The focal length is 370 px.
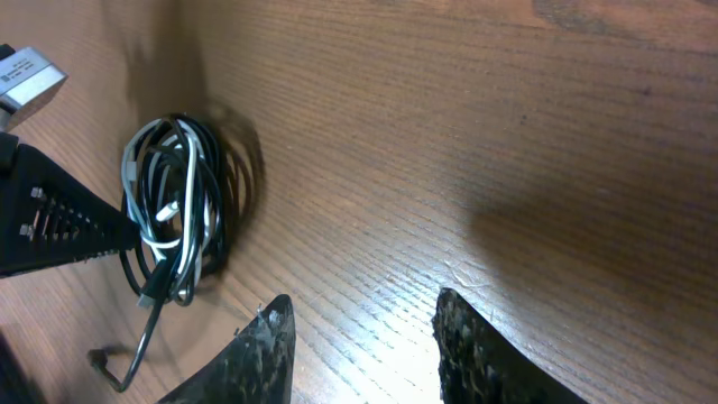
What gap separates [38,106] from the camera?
22.5 cm

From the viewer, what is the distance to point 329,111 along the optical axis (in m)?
0.19

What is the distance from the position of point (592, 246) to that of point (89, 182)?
14.18 inches

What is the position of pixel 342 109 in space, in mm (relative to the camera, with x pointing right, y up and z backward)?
(-7, 46, -184)

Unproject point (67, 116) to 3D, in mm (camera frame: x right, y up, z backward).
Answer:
(-271, 79, -339)

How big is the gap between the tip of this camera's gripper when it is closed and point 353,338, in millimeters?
81

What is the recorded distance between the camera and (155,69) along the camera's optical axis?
0.27 meters

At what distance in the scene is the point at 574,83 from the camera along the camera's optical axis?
134 millimetres

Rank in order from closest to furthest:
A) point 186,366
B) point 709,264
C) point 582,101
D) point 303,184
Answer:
point 709,264
point 582,101
point 303,184
point 186,366

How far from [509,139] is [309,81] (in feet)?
0.36

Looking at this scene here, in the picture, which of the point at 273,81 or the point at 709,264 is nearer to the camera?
the point at 709,264

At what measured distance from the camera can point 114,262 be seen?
277mm

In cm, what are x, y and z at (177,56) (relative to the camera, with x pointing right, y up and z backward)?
(-12.7, 10.3, -25.9)

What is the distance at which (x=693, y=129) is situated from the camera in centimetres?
11.6

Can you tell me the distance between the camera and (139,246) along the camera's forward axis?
0.24m

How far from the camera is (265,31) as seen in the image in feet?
0.71

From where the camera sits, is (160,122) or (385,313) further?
(160,122)

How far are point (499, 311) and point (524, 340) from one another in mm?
13

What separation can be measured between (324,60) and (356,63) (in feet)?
0.07

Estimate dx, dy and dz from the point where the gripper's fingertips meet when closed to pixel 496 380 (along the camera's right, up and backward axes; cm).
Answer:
(2.5, 0.4, 3.2)

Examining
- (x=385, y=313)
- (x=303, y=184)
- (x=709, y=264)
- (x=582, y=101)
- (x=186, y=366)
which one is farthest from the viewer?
(x=186, y=366)

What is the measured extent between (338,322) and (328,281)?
20mm

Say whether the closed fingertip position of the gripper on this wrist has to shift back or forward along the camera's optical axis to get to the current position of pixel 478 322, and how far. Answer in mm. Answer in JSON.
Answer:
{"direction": "back", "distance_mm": 17}

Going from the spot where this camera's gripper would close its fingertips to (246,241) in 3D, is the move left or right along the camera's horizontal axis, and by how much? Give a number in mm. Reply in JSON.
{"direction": "left", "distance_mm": 63}

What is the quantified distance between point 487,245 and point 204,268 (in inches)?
6.58

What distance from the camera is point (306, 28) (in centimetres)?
20.1
